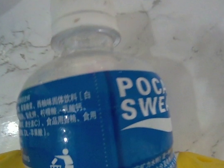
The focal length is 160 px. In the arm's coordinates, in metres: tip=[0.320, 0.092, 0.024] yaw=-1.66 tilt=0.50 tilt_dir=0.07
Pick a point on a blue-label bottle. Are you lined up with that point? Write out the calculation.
Blue-label bottle: at (100, 133)
Where the gripper would land: (101, 159)
Error right in the image: about 0.002 m
Error up in the image: about 0.020 m
Image right, in the arm's axes = (cos(yaw), sin(yaw)) = (cos(-1.66), sin(-1.66)) = (-0.089, -0.996)
Image up, in the arm's axes = (-sin(yaw), cos(yaw)) = (0.996, -0.089)
Move = error right * image right + error up * image up = 0.002 * (-0.089, -0.996) + 0.020 * (0.996, -0.089) = (0.020, -0.004) m
Goal = tip + move = (0.320, 0.092) + (0.020, -0.004) = (0.340, 0.088) m
Distance to move = sqrt(0.020^2 + (-0.004)^2) = 0.02040 m
Lined up (within 0.02 m)? 0.02040 >= 0.02, so no
